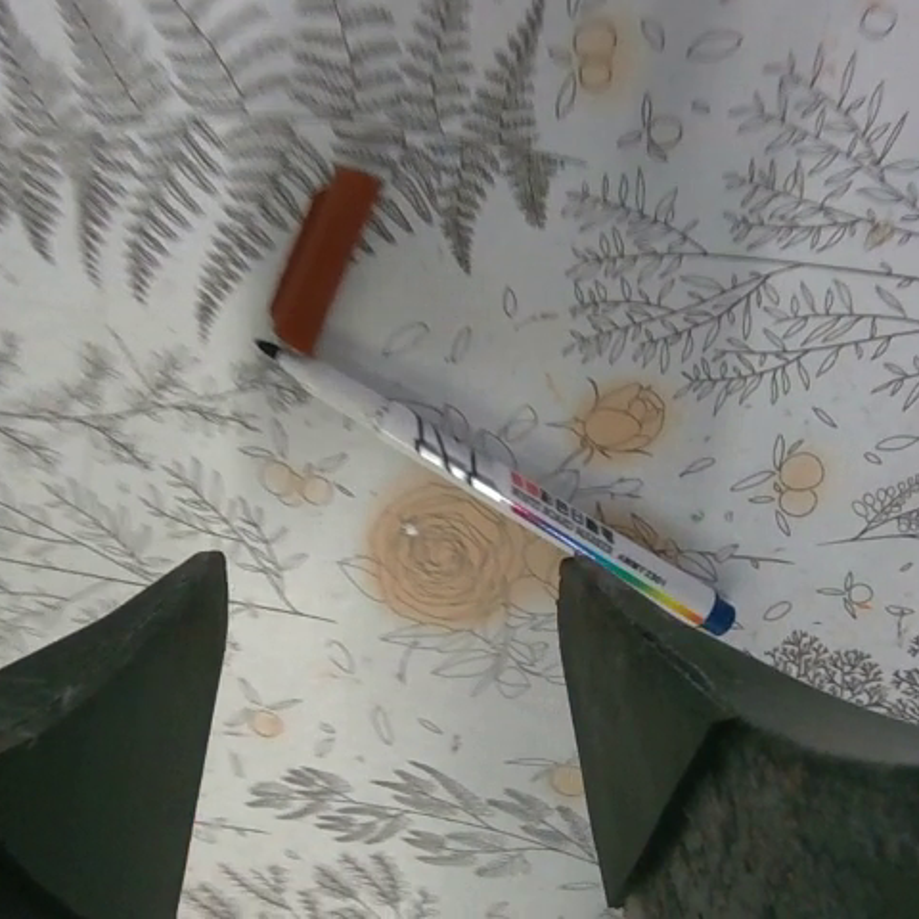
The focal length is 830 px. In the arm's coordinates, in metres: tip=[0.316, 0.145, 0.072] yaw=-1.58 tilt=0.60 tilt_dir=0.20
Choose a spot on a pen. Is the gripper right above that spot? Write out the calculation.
Pen: at (493, 479)
Where the gripper would land: (426, 473)
Error right in the picture ~ 0.016 m
Error up in the picture ~ -0.001 m
Picture right, in the arm's axes = (cos(yaw), sin(yaw)) = (cos(-1.58), sin(-1.58)) = (-0.009, -1.000)
Picture up, in the arm's axes = (-sin(yaw), cos(yaw)) = (1.000, -0.009)
Move = error right * picture right + error up * picture up = 0.016 * (-0.009, -1.000) + (-0.001) * (1.000, -0.009) = (-0.001, -0.016) m
New position = tip + move = (0.316, 0.145) + (-0.001, -0.016) = (0.315, 0.129) m
Length of the move = sqrt((-0.001)**2 + (-0.016)**2) = 0.016 m
Lined up (within 0.02 m)? 0.016 < 0.02, so yes
